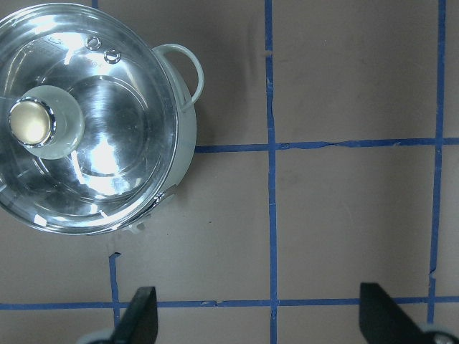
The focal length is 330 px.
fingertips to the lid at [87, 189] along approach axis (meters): 0.26
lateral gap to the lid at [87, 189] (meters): 0.19 to the left
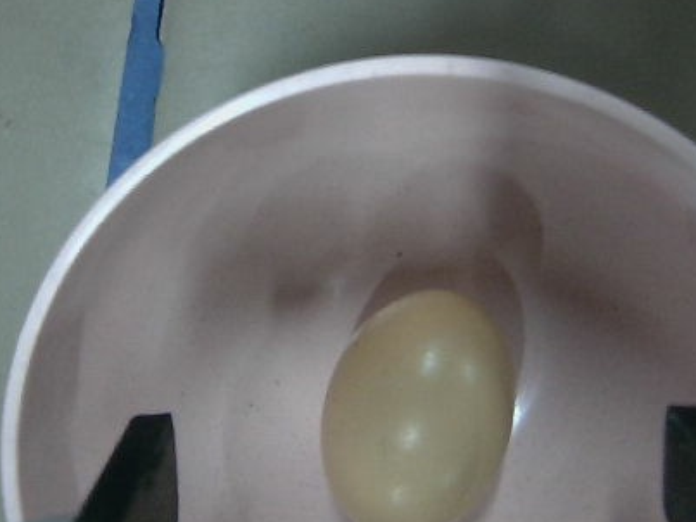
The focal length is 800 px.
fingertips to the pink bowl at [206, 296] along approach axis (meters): 0.03
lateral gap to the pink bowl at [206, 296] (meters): 0.05 to the left
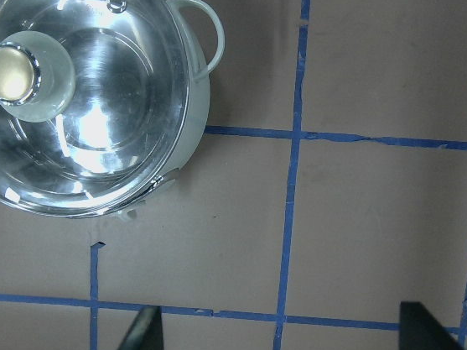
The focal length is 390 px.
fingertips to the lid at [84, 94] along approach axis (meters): 0.25
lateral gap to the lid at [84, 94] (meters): 0.18 to the left
